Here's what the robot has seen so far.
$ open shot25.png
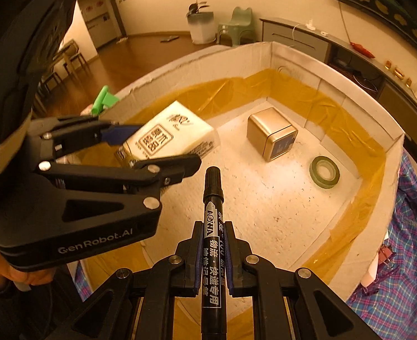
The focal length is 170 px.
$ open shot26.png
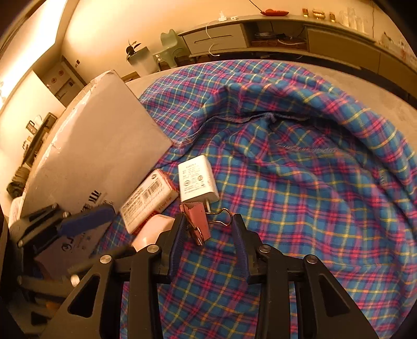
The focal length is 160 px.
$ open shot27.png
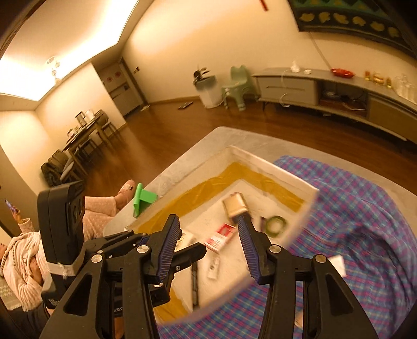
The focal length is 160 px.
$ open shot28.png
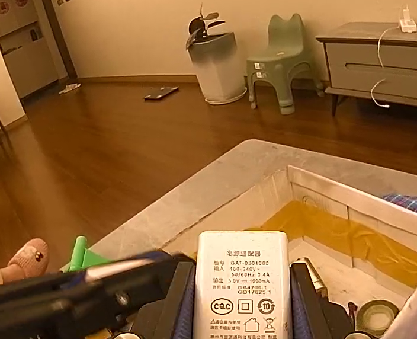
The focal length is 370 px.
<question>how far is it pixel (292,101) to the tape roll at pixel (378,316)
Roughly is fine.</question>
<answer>1748 millimetres</answer>
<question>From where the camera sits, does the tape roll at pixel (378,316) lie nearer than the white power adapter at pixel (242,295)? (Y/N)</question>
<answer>N</answer>
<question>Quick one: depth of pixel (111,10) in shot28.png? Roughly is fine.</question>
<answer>3518 millimetres</answer>
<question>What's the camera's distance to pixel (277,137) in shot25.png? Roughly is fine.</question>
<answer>188 millimetres</answer>
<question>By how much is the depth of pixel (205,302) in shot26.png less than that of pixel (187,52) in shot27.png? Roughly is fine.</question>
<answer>1909 millimetres</answer>
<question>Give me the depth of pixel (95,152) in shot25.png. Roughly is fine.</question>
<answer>140 millimetres</answer>
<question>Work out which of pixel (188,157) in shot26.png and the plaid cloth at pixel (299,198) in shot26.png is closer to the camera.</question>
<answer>the plaid cloth at pixel (299,198) in shot26.png</answer>
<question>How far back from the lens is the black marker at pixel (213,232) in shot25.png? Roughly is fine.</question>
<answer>97 millimetres</answer>
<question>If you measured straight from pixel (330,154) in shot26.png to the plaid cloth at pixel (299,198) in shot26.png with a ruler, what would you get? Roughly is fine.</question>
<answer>46 millimetres</answer>
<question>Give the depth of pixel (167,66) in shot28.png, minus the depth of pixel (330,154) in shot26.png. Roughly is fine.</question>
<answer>3167 millimetres</answer>
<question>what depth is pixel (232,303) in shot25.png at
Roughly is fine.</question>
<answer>139 millimetres</answer>
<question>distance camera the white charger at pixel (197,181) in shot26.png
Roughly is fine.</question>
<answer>134 millimetres</answer>
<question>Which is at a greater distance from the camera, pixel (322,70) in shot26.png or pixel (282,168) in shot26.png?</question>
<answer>pixel (322,70) in shot26.png</answer>
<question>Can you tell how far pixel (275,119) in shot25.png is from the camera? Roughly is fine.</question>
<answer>196 millimetres</answer>
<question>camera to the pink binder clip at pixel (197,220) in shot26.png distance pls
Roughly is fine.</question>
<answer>121 millimetres</answer>
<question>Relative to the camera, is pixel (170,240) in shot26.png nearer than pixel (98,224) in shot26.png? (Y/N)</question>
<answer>Y</answer>
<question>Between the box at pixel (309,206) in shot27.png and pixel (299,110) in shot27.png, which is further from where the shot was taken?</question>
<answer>pixel (299,110) in shot27.png</answer>
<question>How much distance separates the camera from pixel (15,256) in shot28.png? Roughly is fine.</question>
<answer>939 millimetres</answer>
